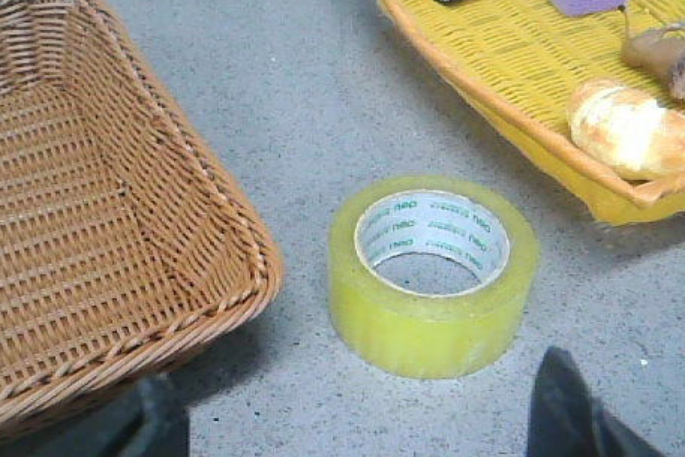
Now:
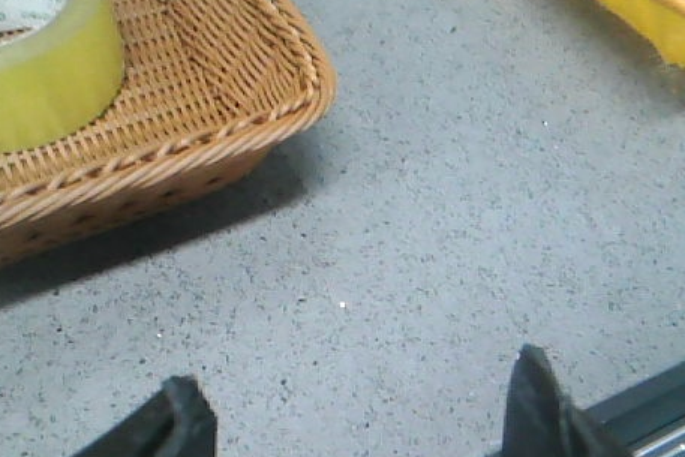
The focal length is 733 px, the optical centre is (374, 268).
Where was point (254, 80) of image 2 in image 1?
[206, 261]
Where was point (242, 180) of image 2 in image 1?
[196, 358]
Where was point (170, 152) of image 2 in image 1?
[119, 352]
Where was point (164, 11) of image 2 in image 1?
[121, 193]
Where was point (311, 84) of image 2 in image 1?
[258, 273]
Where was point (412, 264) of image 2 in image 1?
[366, 438]
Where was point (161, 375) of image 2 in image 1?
out of view
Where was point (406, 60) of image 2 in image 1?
hidden
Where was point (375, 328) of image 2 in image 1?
out of view
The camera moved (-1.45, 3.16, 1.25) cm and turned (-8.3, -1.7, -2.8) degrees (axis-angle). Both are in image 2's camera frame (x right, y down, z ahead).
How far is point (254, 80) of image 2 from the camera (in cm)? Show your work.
Same point in image 1: (206, 261)
Lens distortion: small
With the camera's turn undone = (206, 261) rotated by (8.3, 1.7, 2.8) degrees = (230, 147)
Parallax in y = 147 - 80 = 67 px
Pixels from centre = 147 - 268 = -121 px
Depth = (focal length * move down - pixels from centre * move ahead) / parallax = (733 * 3.16 - (-121) * 1.25) / 67 = (2316.28 - (-151.25)) / 67 = 2467.53 / 67 = 36.8 cm
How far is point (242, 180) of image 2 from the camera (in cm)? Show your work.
Same point in image 1: (196, 358)
Lens distortion: small
With the camera's turn undone = (196, 358) rotated by (8.3, 1.7, 2.8) degrees = (218, 243)
Parallax in y = 243 - 180 = 63 px
Pixels from centre = 243 - 268 = -25 px
Depth = (focal length * move down - pixels from centre * move ahead) / parallax = (733 * 3.16 - (-25) * 1.25) / 63 = (2316.28 - (-31.25)) / 63 = 2347.53 / 63 = 37.3 cm
